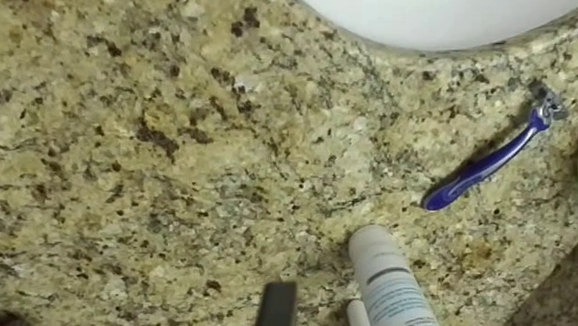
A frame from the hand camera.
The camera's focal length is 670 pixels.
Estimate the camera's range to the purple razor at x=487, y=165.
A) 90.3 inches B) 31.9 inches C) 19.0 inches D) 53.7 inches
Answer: C) 19.0 inches
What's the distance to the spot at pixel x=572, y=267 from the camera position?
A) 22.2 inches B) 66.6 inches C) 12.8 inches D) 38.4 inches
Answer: A) 22.2 inches
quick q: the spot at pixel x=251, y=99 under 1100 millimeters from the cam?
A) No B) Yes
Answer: B) Yes
